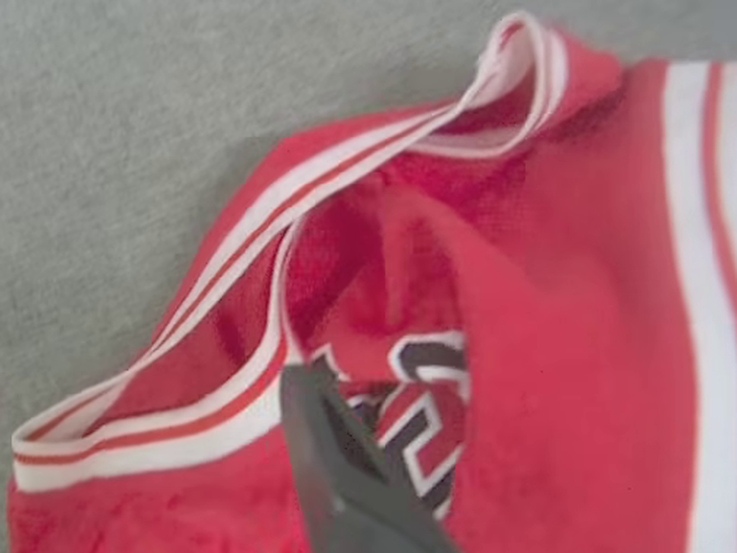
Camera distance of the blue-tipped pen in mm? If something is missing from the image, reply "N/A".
N/A
Depth to the spot at pixel (320,151), please. (Unit: mm)
Roughly 187 mm from the viewpoint.
Give an estimate of the distance between the black-and-white lettering at (422,422) and the spot at pixel (416,6). (Unit: mm)
If something is missing from the image, reply "N/A".
Roughly 149 mm.
